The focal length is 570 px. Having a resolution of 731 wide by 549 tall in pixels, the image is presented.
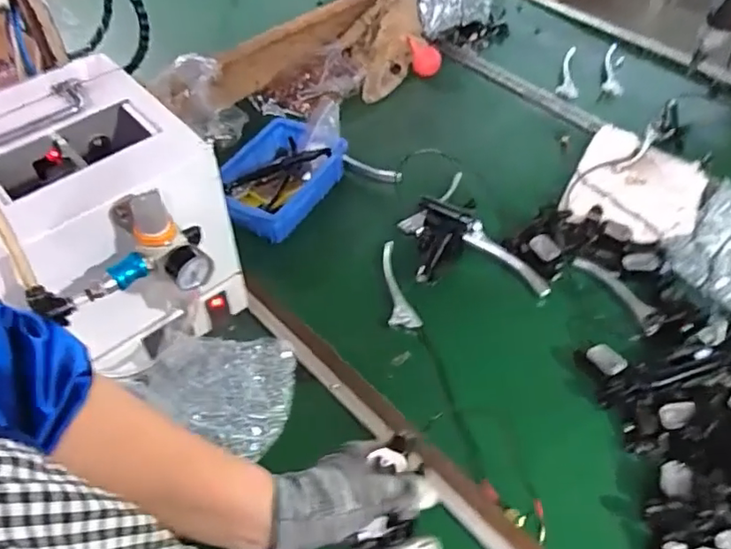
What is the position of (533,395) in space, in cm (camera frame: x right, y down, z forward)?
(20.0, 14.7, 68.2)

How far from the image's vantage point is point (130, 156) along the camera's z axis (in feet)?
1.829

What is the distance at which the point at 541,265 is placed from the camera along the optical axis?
0.788 metres

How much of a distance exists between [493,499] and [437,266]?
31.5cm

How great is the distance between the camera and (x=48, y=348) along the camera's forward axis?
340mm

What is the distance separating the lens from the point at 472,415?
26.56 inches

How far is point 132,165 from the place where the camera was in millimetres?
558

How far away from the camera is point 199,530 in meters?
0.354

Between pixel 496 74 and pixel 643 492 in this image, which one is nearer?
pixel 643 492

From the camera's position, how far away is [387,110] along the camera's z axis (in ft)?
3.427

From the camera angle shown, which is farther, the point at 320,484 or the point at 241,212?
the point at 241,212

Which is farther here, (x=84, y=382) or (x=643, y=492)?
(x=643, y=492)

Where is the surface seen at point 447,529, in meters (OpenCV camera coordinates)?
(0.084, 0.264, 0.568)

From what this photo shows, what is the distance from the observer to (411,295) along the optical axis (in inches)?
29.84

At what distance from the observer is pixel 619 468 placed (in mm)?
628

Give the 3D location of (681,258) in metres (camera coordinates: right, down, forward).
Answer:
(0.423, -0.017, 0.798)

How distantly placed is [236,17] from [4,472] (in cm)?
127.1

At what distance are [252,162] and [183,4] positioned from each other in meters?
0.618

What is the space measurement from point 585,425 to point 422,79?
684 mm

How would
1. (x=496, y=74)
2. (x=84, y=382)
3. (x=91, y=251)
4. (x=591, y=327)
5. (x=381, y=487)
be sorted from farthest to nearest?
(x=496, y=74), (x=591, y=327), (x=91, y=251), (x=381, y=487), (x=84, y=382)

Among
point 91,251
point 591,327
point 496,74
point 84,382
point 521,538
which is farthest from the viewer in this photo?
point 496,74

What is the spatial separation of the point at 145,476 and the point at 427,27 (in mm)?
1005

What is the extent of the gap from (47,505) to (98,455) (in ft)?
0.348
